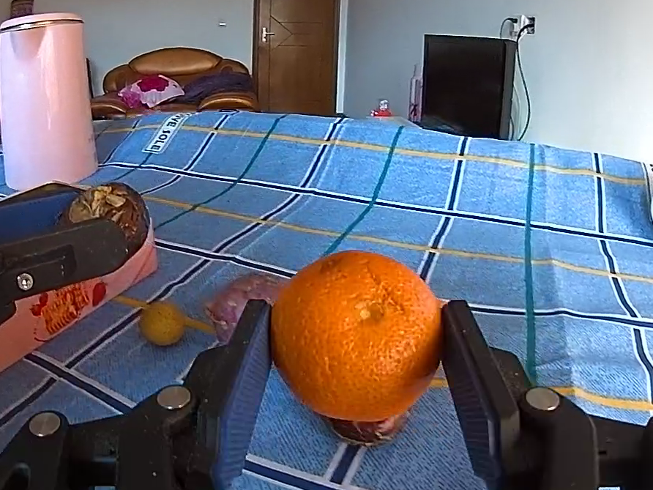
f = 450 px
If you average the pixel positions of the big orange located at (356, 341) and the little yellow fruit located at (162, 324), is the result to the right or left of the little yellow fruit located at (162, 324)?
Right

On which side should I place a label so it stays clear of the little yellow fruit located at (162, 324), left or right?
Right

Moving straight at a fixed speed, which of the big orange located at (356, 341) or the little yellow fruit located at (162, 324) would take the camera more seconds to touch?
The little yellow fruit

